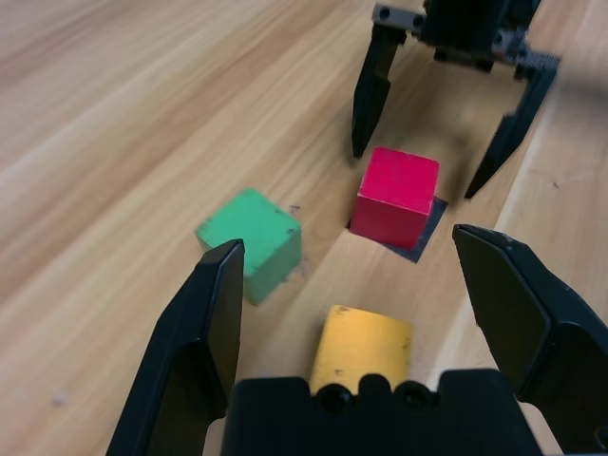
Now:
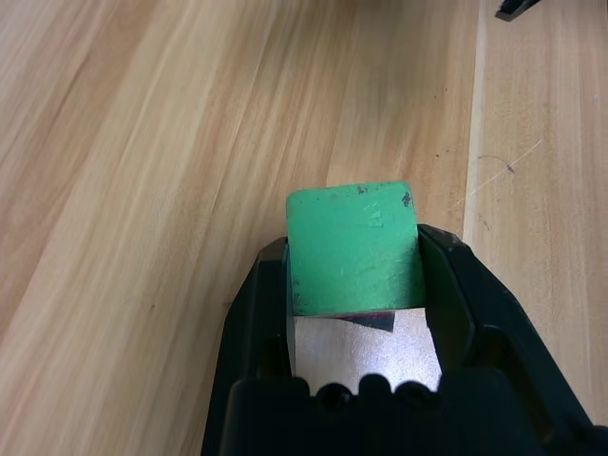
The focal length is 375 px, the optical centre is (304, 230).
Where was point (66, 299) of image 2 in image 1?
[185, 174]
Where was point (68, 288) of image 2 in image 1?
[190, 168]
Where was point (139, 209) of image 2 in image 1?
[254, 136]
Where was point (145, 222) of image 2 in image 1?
[255, 145]
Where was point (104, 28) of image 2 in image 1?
[271, 36]
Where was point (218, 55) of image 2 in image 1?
[341, 64]
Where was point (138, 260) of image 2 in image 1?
[242, 165]
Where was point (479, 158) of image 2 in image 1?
[529, 170]
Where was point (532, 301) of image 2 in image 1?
hidden
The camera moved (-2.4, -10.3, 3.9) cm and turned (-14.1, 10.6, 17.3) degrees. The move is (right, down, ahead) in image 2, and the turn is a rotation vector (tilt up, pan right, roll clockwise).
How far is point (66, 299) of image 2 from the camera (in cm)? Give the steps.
Same point in image 1: (185, 174)
Lens distortion: small
Without the rotation = (185, 174) rotated by (14.1, -10.6, -17.3) degrees = (65, 122)
Disparity in y = 122 - 299 = -177 px
Pixels from centre = 122 - 230 = -108 px
Depth = (focal length * move down - pixels from centre * move ahead) / disparity = (375 * (-10.3) - (-108) * 3.9) / (-177) = (-3862.5 - (-421.2)) / (-177) = -3441.3 / (-177) = 19.4 cm
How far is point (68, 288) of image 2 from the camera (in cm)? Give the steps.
Same point in image 1: (190, 168)
Lens distortion: small
Without the rotation = (190, 168) rotated by (14.1, -10.6, -17.3) degrees = (68, 114)
Disparity in y = 114 - 288 = -174 px
Pixels from centre = 114 - 230 = -116 px
Depth = (focal length * move down - pixels from centre * move ahead) / disparity = (375 * (-10.3) - (-116) * 3.9) / (-174) = (-3862.5 - (-452.4)) / (-174) = -3410.1 / (-174) = 19.6 cm
